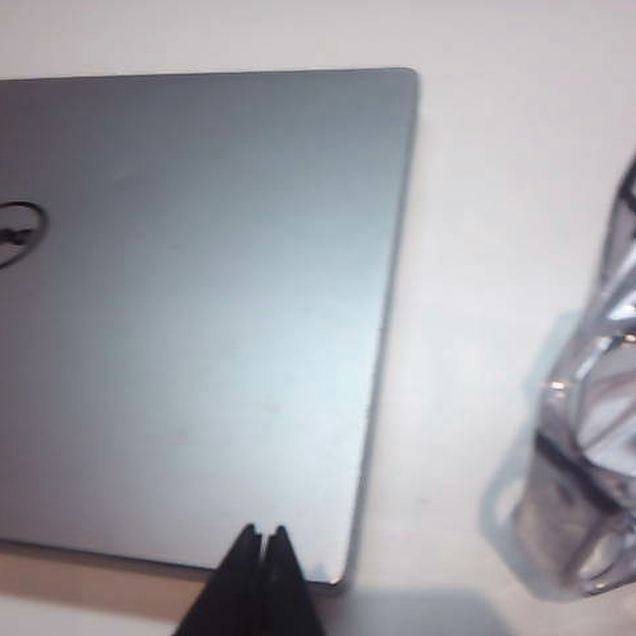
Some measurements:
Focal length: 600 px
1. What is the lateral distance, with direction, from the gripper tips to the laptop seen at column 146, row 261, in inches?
My estimate is 2.4 in left.
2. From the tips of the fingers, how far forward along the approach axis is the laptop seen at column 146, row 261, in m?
0.141 m along the approach axis.
